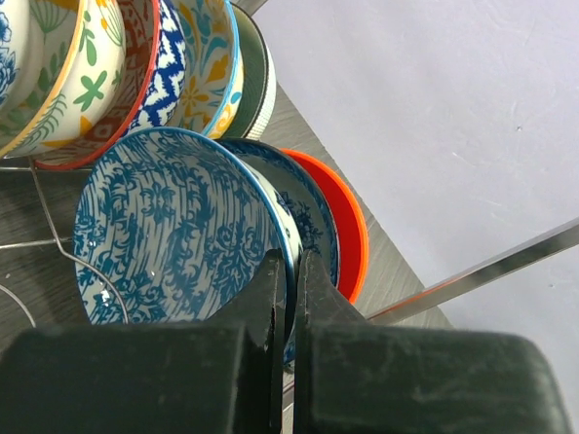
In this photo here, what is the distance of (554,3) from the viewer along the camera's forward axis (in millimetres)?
430

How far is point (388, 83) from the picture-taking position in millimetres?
541

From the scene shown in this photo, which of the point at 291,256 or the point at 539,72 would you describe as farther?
the point at 539,72

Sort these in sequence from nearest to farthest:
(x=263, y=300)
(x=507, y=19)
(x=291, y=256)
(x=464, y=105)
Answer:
(x=263, y=300), (x=291, y=256), (x=507, y=19), (x=464, y=105)

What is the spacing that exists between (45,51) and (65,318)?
14.0 centimetres

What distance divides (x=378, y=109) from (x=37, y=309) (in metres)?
0.49

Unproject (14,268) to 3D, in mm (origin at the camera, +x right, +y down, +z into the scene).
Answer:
(-149, 28, 207)

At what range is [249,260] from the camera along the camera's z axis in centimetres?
16.8

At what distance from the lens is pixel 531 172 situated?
49.9cm

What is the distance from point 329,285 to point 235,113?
0.14 m

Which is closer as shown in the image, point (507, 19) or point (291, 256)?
point (291, 256)

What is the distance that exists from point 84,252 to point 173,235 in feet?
0.15

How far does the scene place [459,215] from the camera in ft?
1.84

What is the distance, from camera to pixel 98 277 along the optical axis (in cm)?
19.5

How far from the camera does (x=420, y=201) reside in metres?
0.58

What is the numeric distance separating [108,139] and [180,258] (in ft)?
0.21

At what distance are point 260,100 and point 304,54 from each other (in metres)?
0.40

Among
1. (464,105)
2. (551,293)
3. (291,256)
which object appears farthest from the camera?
(551,293)

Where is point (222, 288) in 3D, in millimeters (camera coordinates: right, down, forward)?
(-31, 33, 176)

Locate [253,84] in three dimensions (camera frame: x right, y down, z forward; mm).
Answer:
(-21, -79, 226)

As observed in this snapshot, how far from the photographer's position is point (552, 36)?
44.1 cm

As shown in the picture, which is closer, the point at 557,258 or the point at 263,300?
the point at 263,300

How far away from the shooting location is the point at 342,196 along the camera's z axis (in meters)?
0.21
